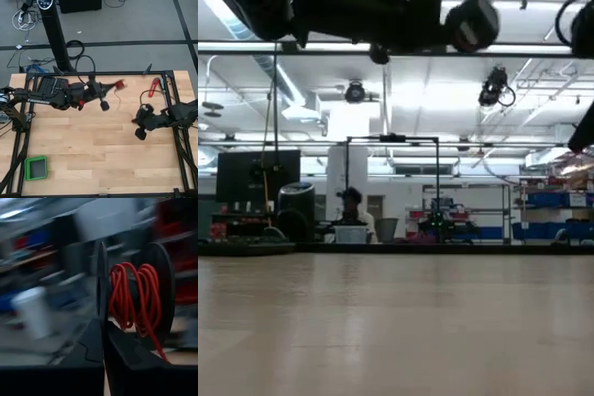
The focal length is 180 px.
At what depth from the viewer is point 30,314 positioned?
89.12 inches

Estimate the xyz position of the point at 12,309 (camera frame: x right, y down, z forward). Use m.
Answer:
(-1.380, 0.197, 2.743)

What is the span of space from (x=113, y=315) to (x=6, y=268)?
3772 mm

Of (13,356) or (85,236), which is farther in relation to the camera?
(85,236)

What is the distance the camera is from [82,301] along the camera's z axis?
202.3 centimetres

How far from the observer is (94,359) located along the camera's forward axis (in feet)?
0.199

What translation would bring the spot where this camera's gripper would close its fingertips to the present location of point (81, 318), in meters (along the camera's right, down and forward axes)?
(-0.236, 0.259, 2.233)

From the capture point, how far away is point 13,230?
4.042m

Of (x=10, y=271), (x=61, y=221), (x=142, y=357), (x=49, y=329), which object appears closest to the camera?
(x=142, y=357)

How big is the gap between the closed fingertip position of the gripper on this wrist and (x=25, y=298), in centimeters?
229.3

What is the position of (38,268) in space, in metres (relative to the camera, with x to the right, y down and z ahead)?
(-1.290, -0.605, 3.732)

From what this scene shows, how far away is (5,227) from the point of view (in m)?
4.013

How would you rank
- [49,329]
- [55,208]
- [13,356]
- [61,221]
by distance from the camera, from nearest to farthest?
1. [13,356]
2. [49,329]
3. [61,221]
4. [55,208]

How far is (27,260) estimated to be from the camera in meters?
3.613

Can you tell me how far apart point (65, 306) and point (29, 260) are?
2137mm

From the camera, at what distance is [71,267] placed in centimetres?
213.2

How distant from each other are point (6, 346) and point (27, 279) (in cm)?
157.7

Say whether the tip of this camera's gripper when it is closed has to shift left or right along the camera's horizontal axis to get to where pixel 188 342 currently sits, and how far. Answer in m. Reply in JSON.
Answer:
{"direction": "right", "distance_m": 0.235}

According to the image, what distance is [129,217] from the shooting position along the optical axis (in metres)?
3.521

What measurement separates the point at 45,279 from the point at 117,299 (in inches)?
90.74

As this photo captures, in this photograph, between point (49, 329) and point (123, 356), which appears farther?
point (49, 329)

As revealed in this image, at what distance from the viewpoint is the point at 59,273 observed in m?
2.346

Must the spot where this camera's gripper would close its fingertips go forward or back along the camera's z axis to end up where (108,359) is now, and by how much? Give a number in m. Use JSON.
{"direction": "back", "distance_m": 0.022}

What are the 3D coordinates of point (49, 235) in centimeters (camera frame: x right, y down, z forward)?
(-106.7, -130.9, 374.4)

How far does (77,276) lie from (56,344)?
88.8cm

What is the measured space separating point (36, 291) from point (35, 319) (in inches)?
15.13

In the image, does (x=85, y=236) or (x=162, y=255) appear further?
(x=85, y=236)
